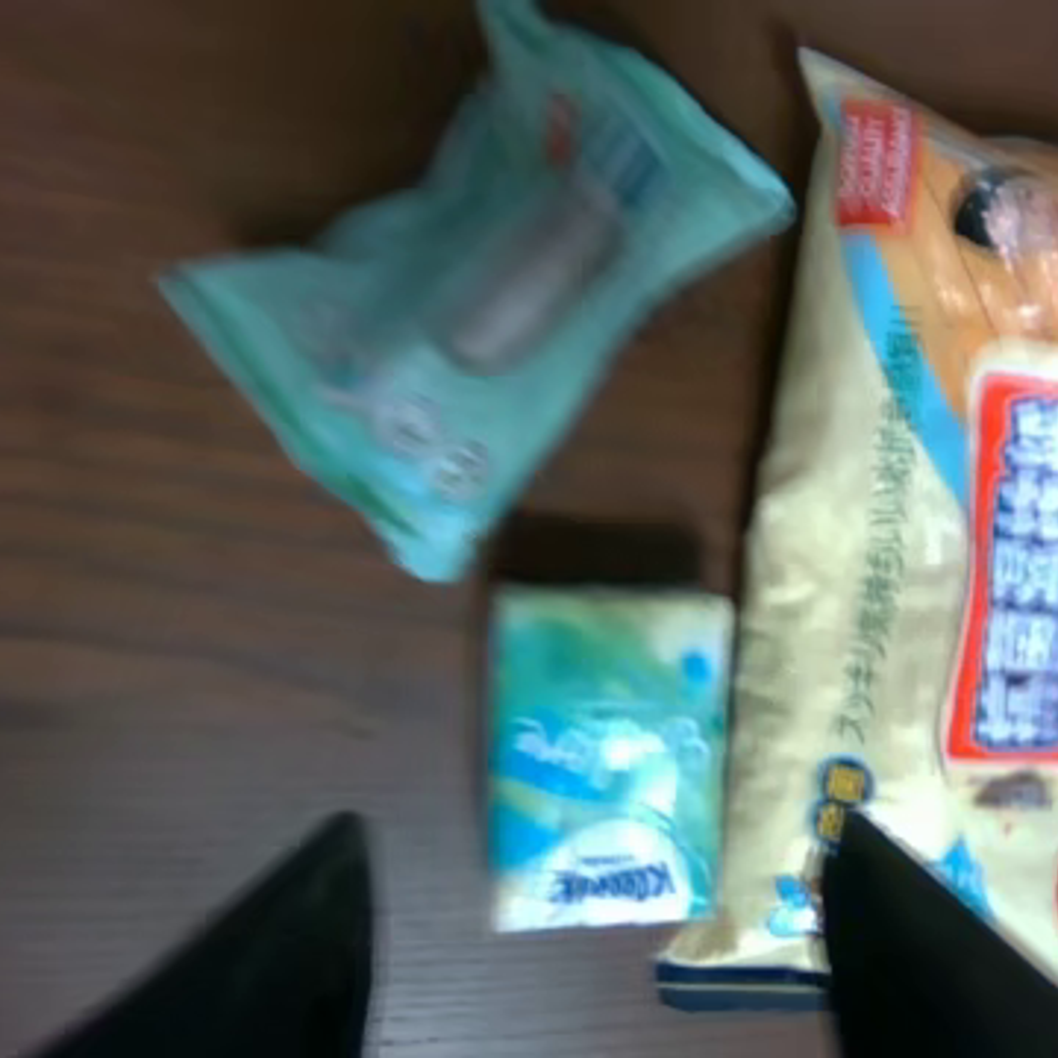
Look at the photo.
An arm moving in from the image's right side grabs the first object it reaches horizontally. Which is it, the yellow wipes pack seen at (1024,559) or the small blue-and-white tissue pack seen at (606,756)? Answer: the yellow wipes pack
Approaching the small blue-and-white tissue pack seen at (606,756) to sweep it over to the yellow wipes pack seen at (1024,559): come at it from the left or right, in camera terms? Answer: left
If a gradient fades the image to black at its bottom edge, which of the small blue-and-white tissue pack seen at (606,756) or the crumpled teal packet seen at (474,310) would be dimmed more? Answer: the small blue-and-white tissue pack
